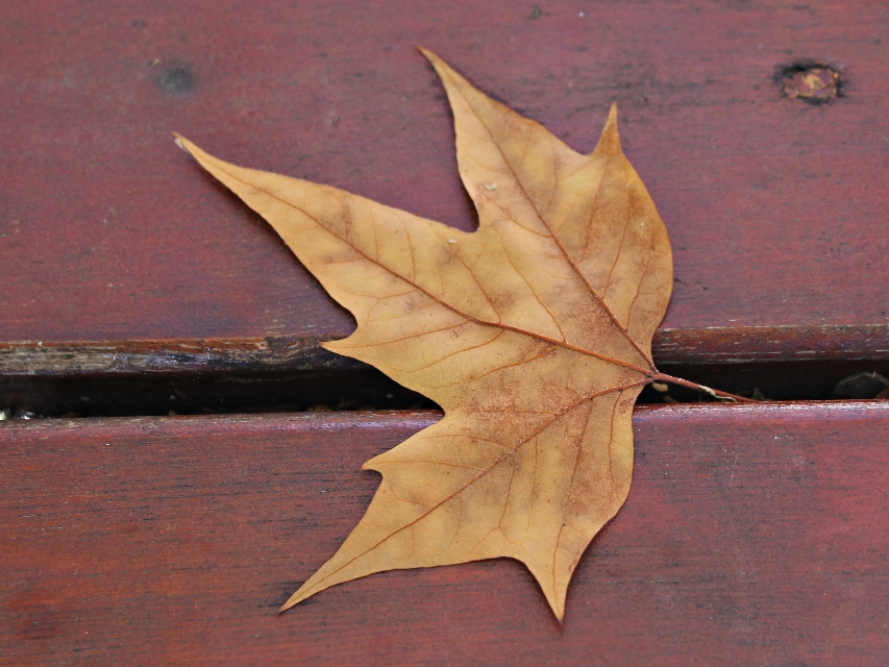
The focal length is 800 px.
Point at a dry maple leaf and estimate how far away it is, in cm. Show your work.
Pixel: (491, 342)
Edge pixels: (453, 71), (558, 617)
Apparent size = sqrt((558 - 453)^2 + (617 - 71)^2) = 556 px
Physical size ≈ 12.9 cm
Depth = focal length * physical size / apparent size = 800 * 12.9 / 556 = 18.6 cm
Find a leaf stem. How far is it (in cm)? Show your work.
Pixel: (701, 389)
Edge pixels: (652, 375), (756, 402)
Apparent size = sqrt((756 - 652)^2 + (402 - 375)^2) = 107 px
Physical size ≈ 2.5 cm
Depth = focal length * physical size / apparent size = 800 * 2.5 / 107 = 18.7 cm
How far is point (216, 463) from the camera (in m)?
0.195
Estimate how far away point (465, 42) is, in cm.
21.9
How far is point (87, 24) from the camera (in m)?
0.220
